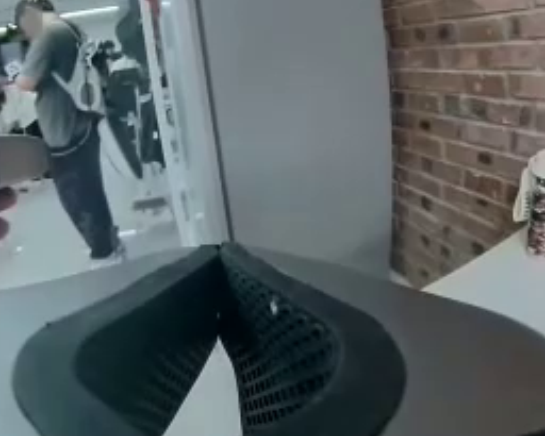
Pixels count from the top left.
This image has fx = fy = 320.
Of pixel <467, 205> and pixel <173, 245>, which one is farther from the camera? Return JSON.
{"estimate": "pixel <173, 245>"}
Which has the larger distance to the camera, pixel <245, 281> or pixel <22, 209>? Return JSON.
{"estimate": "pixel <22, 209>"}
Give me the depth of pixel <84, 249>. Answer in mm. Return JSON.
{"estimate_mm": 1994}
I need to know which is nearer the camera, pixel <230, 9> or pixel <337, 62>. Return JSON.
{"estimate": "pixel <230, 9>"}
